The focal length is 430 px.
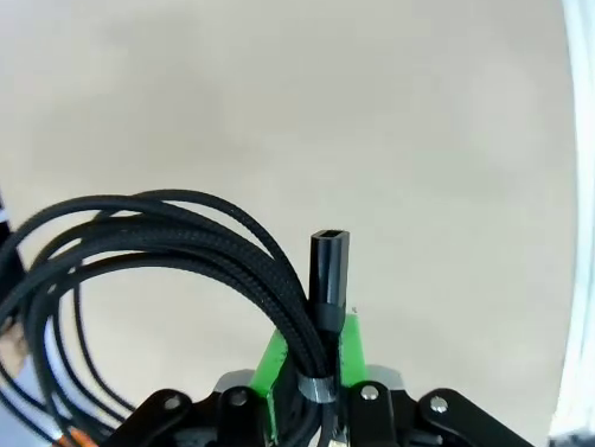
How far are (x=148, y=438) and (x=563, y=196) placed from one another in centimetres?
37.6

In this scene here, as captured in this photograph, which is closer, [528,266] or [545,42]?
[545,42]

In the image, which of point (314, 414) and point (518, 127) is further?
point (518, 127)

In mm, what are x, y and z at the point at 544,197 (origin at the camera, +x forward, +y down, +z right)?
(339, -25, 219)

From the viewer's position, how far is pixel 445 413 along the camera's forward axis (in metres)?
0.099

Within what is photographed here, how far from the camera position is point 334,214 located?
37.2 cm

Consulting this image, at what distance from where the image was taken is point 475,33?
11.89 inches

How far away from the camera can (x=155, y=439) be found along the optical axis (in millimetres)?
94

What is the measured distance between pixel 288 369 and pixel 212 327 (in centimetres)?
31.6

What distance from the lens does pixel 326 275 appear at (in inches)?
5.43

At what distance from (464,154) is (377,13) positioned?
5.35 inches

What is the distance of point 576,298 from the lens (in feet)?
1.701

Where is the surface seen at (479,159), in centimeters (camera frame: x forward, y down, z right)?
(33.7, -5.5, 15.2)

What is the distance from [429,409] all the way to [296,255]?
0.292 metres

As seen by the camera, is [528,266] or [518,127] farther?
[528,266]

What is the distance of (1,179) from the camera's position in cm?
40.8

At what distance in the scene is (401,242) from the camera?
0.372m

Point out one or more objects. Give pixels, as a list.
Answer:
- coiled cable [116,261]
